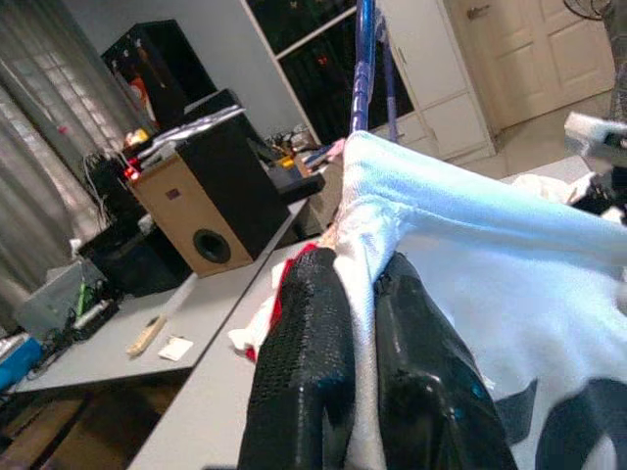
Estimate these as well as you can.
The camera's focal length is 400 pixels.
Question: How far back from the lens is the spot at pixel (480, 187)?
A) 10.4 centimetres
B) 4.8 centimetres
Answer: A) 10.4 centimetres

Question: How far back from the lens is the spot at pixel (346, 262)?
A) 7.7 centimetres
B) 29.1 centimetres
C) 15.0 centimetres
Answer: A) 7.7 centimetres

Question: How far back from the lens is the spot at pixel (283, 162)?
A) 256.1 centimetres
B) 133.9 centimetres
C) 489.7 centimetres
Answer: B) 133.9 centimetres

